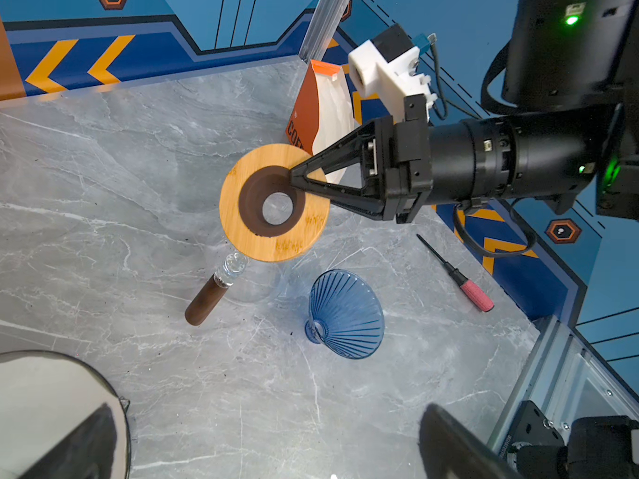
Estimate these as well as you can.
- front-most of the spot at (340, 284), the spot at (194, 451): the spot at (194, 451)
- front-most of the spot at (75, 386), the spot at (155, 335): the spot at (75, 386)
- front-most of the spot at (286, 386), the spot at (491, 349): the spot at (286, 386)
- the spot at (224, 305) camera distance: 37.5 cm
- true distance the spot at (75, 386) to the spot at (194, 451): 20.6 cm
